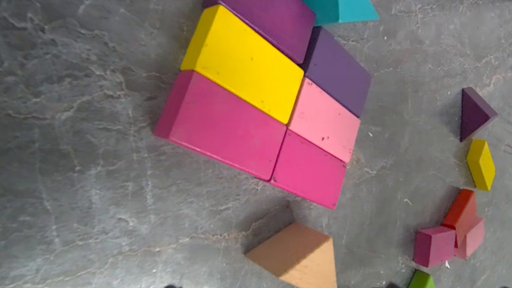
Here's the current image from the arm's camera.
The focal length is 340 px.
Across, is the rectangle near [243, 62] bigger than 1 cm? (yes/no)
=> yes
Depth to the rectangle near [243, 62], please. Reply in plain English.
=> Around 15.7 cm.
